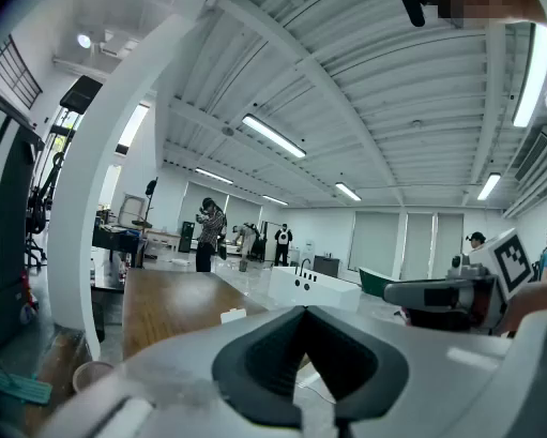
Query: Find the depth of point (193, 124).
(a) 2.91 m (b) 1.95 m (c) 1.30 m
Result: a
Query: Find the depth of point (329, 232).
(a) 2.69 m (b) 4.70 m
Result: b
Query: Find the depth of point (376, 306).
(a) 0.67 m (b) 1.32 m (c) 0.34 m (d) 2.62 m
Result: d
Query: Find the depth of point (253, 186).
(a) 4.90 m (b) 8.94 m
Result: a
